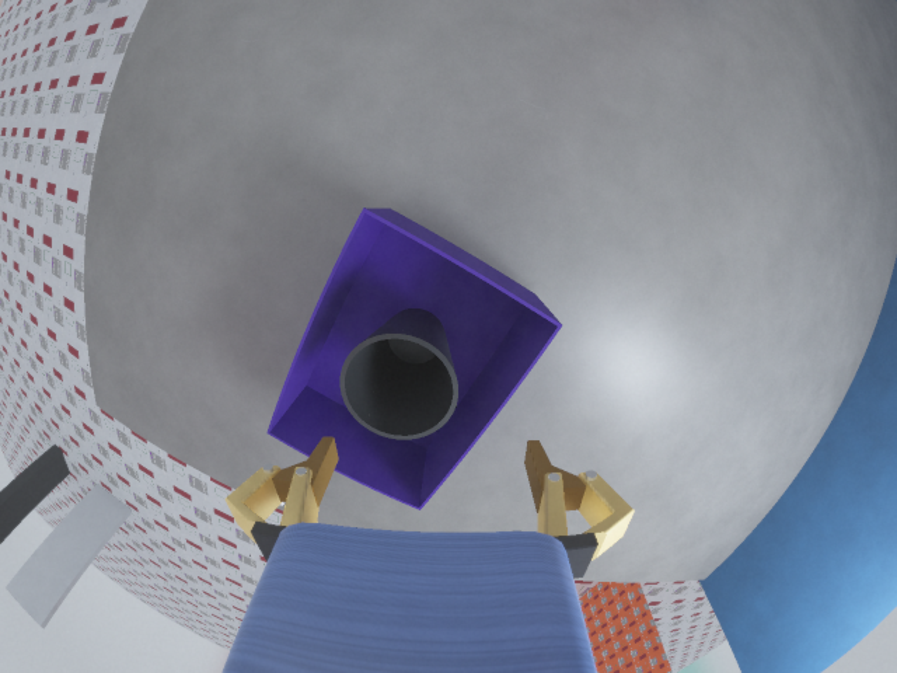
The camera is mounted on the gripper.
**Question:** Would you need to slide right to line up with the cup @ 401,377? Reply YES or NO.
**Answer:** NO.

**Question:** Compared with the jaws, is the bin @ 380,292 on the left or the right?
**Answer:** left

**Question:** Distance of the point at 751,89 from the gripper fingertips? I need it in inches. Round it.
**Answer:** 16

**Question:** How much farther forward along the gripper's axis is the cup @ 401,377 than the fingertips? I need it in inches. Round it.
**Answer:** 4

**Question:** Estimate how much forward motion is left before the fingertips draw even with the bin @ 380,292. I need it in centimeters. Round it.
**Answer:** 14

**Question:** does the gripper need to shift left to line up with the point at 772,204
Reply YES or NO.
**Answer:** NO.

